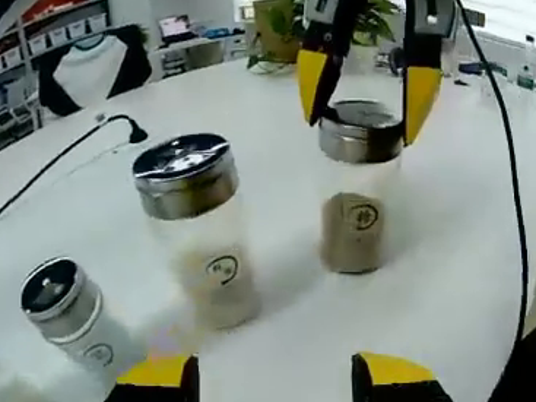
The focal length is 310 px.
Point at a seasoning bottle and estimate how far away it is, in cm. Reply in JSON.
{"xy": [186, 174], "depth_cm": 13.1}
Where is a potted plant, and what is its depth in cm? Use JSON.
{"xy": [279, 16], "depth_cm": 76.6}
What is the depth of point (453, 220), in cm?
28.0
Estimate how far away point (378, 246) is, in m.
0.224
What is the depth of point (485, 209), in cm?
28.9
